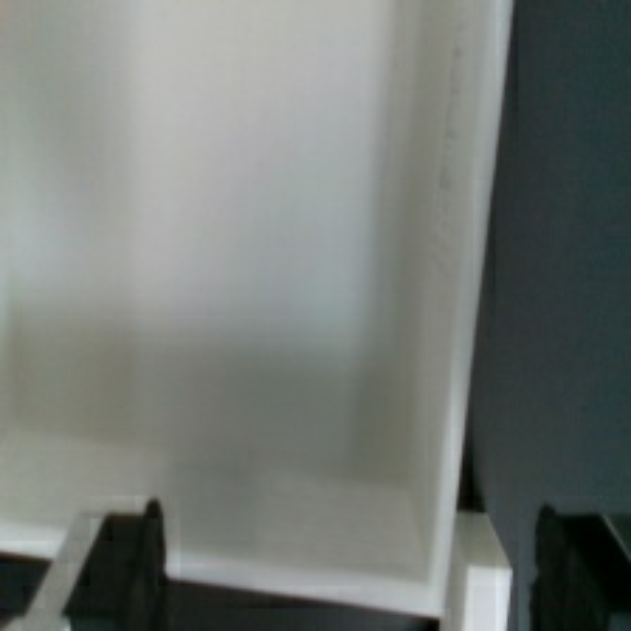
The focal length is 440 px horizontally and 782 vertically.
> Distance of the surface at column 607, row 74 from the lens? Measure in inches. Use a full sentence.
The distance between the lens and the surface at column 607, row 74 is 8.1in.
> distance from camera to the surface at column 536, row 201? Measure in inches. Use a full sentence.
Relative to the camera, the surface at column 536, row 201 sits at a depth of 8.3in.
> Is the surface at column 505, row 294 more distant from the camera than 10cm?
Yes
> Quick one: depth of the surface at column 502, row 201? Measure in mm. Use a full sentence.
The camera sees the surface at column 502, row 201 at a depth of 211mm.
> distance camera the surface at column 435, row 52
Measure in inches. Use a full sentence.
The range from the camera to the surface at column 435, row 52 is 7.8in.
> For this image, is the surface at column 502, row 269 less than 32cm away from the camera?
Yes
